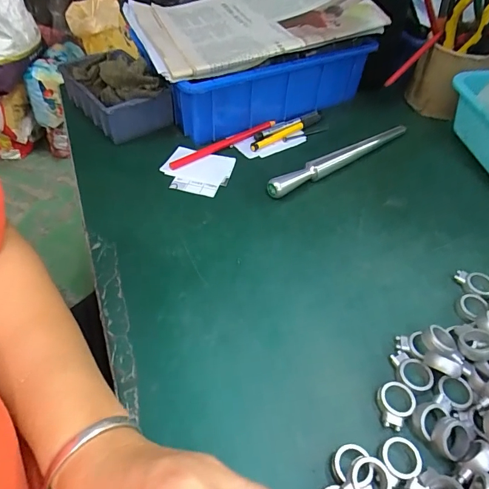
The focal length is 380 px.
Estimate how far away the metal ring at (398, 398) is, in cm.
28.1
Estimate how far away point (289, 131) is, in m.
0.514
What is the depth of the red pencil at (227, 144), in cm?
49.2
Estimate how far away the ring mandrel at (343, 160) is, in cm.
47.6
